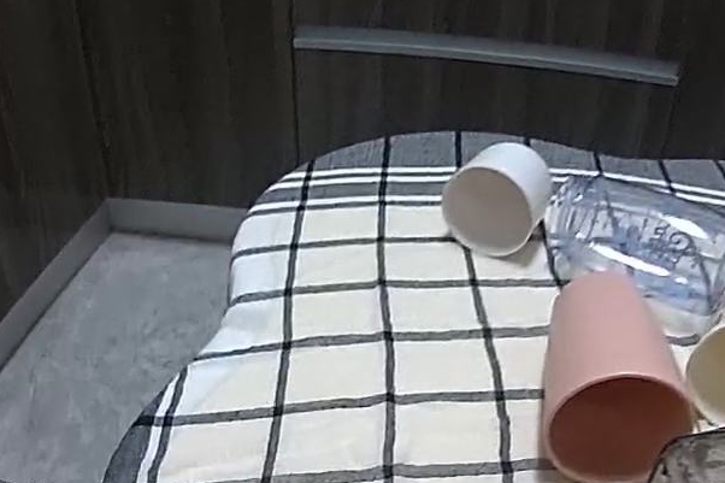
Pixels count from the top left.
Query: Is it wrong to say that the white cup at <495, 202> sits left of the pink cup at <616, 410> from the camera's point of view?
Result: No
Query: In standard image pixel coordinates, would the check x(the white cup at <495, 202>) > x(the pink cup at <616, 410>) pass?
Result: No
